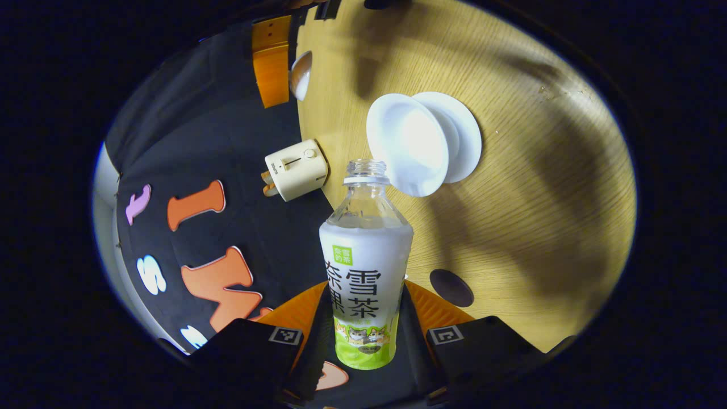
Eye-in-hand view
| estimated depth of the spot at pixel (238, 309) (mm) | 449 |
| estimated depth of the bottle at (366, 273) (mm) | 93 |
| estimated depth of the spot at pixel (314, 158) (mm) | 541 |
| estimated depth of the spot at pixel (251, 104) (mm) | 648 |
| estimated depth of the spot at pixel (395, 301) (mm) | 105 |
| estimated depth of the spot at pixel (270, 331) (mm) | 60 |
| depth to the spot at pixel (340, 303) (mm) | 104 |
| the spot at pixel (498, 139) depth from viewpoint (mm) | 117 |
